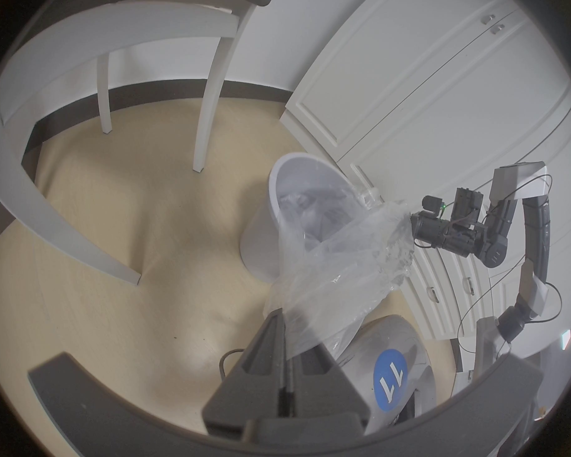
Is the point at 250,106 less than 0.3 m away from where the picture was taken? nope
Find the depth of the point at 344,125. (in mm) ~577 mm
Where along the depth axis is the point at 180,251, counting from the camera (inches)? ~13 in
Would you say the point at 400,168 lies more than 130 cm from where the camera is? nope
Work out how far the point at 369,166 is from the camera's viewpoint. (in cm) ~59 cm
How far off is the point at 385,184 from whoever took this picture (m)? ~0.58 m
